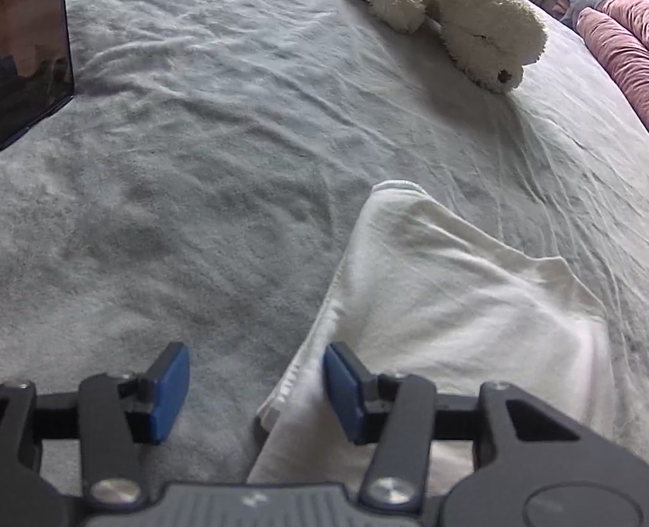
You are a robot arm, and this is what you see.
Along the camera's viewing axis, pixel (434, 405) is 94 millimeters out.
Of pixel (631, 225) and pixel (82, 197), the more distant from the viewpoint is pixel (631, 225).
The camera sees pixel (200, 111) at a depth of 238 millimeters.
